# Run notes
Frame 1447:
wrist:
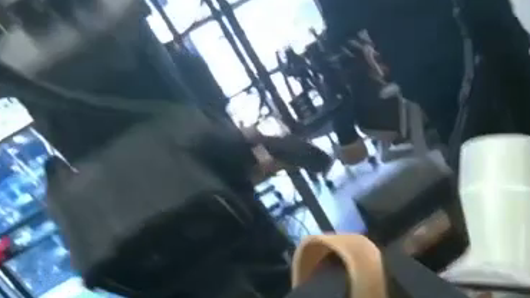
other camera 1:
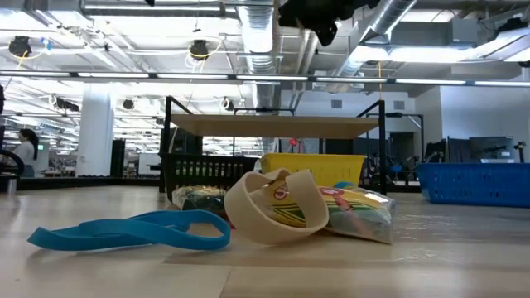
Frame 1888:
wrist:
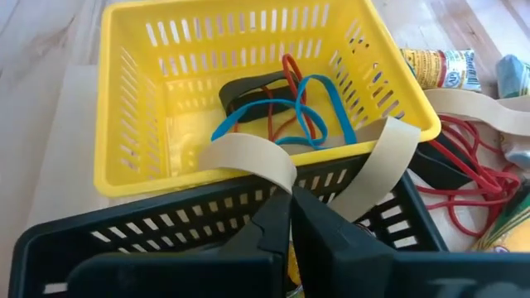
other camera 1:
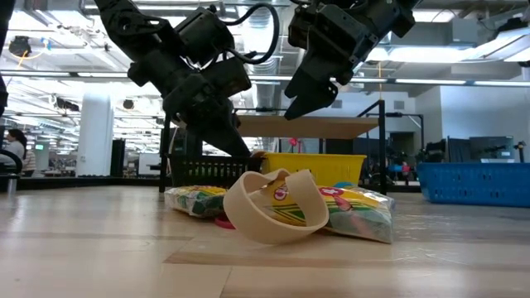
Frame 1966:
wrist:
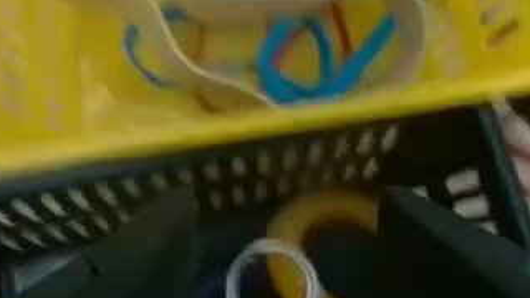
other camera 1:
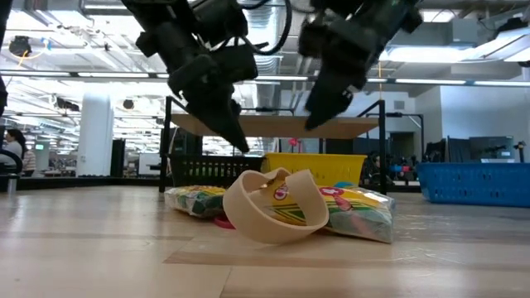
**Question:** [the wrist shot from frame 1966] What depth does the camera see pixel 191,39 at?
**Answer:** 187 millimeters, roughly.

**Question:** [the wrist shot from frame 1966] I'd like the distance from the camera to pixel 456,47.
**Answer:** It's about 184 millimeters away.

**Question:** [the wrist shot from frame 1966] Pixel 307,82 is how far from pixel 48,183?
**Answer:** The distance is about 94 millimeters.

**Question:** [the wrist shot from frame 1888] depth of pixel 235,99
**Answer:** It's about 176 millimeters away.

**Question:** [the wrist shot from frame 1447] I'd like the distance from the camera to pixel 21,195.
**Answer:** 4189 millimeters.

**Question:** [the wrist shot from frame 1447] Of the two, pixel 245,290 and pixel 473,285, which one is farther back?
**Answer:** The more distant is pixel 473,285.

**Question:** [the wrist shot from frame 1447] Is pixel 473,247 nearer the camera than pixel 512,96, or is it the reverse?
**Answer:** Pixel 473,247 is the nearer one.

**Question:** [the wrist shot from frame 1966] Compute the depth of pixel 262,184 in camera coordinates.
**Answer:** It's about 155 millimeters away.

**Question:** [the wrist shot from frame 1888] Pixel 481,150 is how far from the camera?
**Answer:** Roughly 181 millimeters.

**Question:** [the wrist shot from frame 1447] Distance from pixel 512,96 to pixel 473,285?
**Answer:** I get 238 millimeters.

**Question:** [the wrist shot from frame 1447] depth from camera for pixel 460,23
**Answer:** I'd estimate 524 millimeters.

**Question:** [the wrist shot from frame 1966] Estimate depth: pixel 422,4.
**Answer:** The depth is 192 millimeters.

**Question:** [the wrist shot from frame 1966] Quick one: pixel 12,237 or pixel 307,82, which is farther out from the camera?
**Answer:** Pixel 307,82 sits farther back.

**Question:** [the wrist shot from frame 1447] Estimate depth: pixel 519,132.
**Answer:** 531 millimeters or so.

